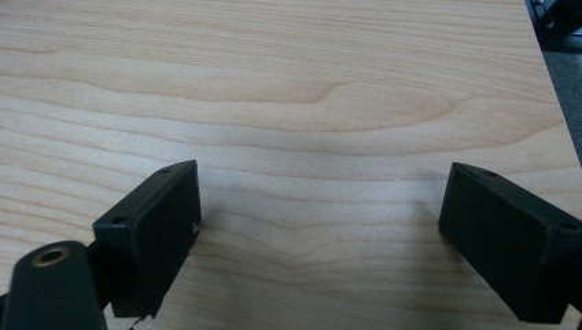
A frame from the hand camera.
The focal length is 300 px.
Tell me which of the point at (158, 184) and the point at (308, 200) sits nearer to the lens.

the point at (158, 184)

Let me know the depth of the point at (559, 107).

around 12.7 cm

what depth is the point at (427, 264) at

around 9.9 cm

Estimate depth: the point at (557, 173).

around 11.3 cm

Which is the more faraway one, the point at (455, 154) or the point at (144, 195)?

the point at (455, 154)

How far does the point at (158, 184) sit from the point at (557, 173)?

around 14.1 cm

